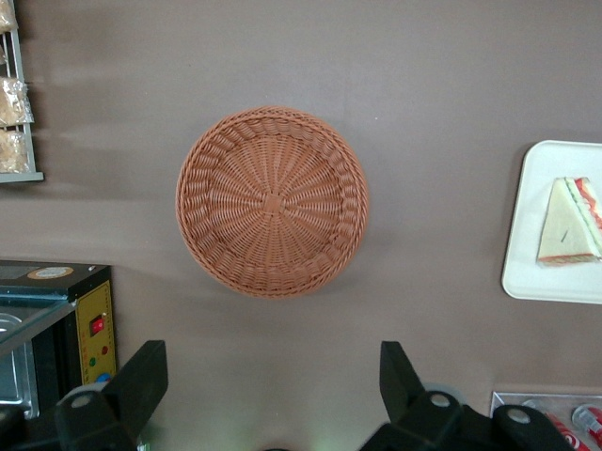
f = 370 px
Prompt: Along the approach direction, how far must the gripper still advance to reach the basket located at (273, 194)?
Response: 0.443 m ahead.

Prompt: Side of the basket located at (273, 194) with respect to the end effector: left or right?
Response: My answer: left.

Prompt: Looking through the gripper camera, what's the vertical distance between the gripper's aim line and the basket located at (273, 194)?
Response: I'd say 0.037 m up.

